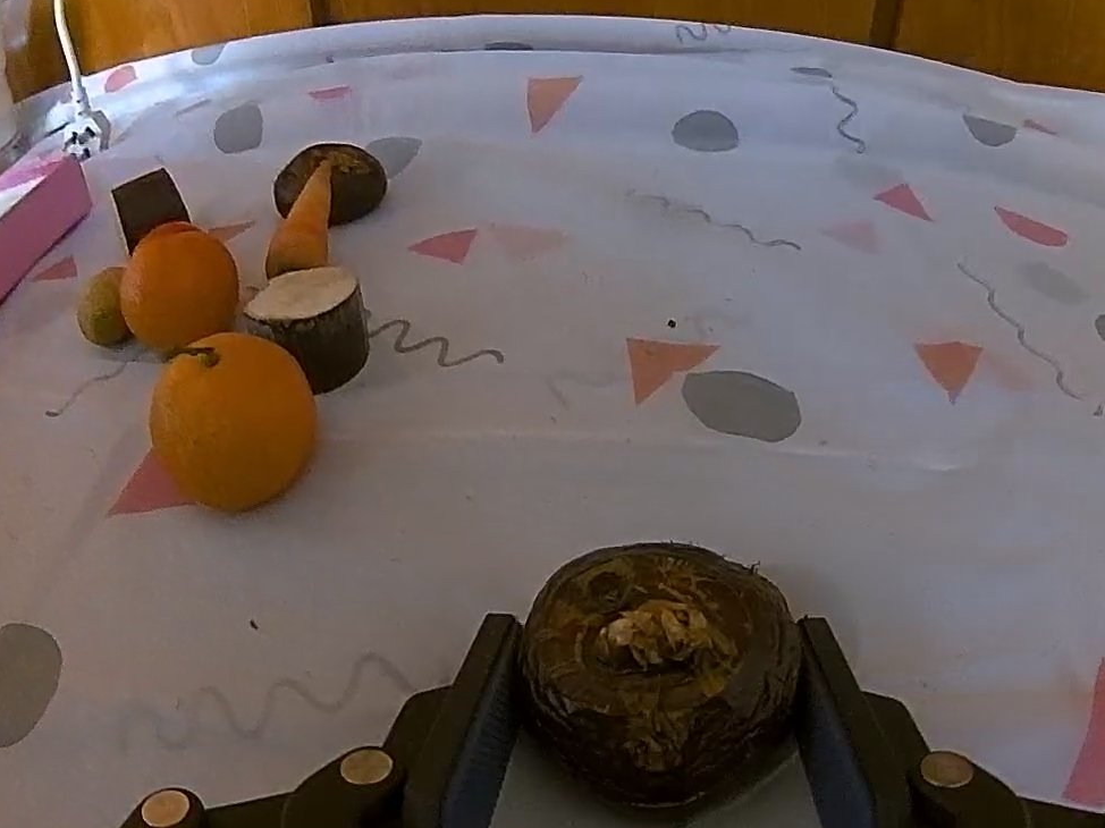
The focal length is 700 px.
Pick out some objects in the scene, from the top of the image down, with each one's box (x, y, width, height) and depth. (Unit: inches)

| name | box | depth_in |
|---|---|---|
| small carrot | [265, 161, 66, 118] | 7.7 |
| orange fruit | [119, 223, 120, 127] | 6.4 |
| small green fruit | [77, 267, 55, 80] | 6.6 |
| orange fruit | [149, 332, 168, 181] | 5.0 |

